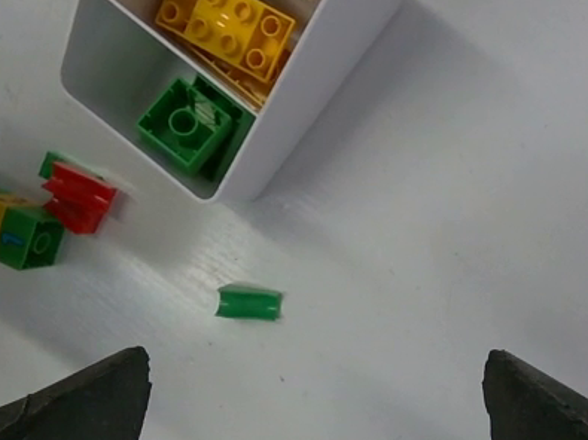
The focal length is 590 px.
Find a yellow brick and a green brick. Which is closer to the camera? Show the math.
Yellow brick: at (212, 14), depth: about 27.5 cm
Green brick: at (30, 234), depth: about 32.2 cm
Compare the depths: 27.5 < 32.2
Closer: yellow brick
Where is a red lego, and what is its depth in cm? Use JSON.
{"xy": [82, 196], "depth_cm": 32.7}
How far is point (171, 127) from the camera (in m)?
0.272
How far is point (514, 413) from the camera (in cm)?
12.5
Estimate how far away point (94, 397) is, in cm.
11.8
